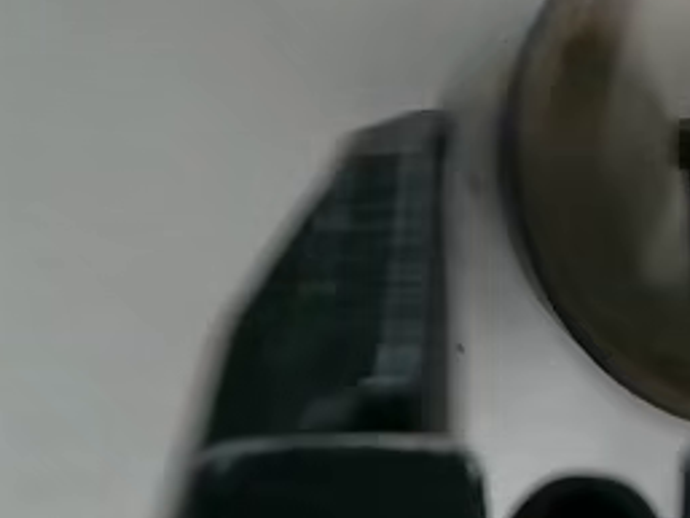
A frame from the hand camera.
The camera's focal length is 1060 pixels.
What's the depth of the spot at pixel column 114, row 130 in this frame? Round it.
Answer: 11 centimeters
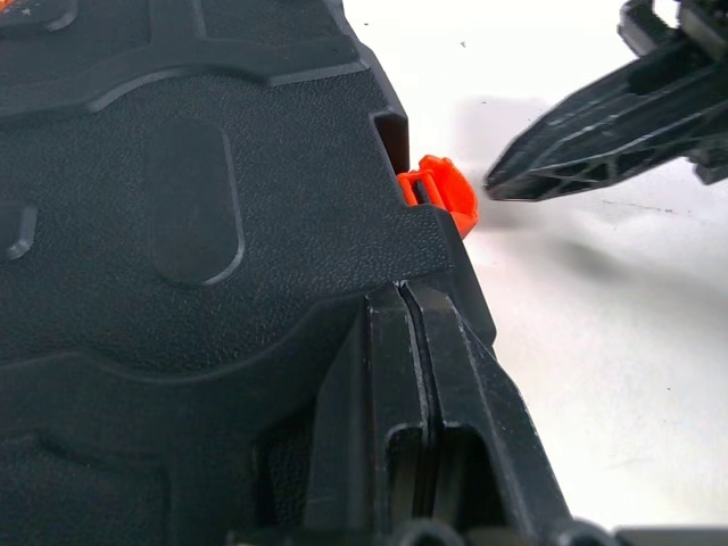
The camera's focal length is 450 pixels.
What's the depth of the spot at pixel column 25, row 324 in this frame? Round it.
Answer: 10 centimeters
